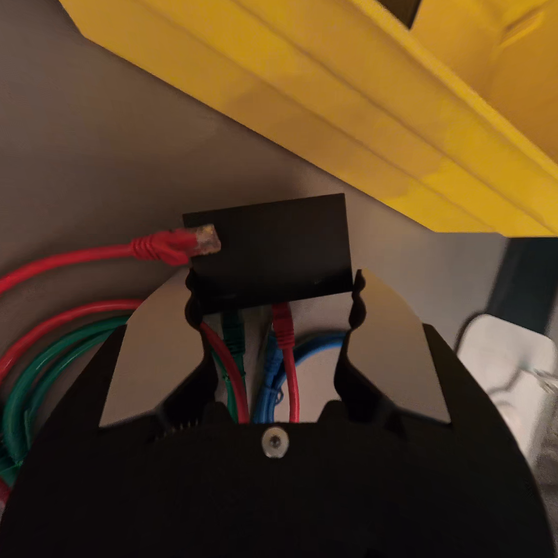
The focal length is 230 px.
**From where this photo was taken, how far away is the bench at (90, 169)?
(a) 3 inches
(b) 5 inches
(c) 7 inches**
(b) 5 inches

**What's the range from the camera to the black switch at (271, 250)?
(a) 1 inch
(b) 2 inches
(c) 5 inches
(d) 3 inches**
(c) 5 inches

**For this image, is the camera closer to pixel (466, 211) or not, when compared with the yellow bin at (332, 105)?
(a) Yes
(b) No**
(b) No

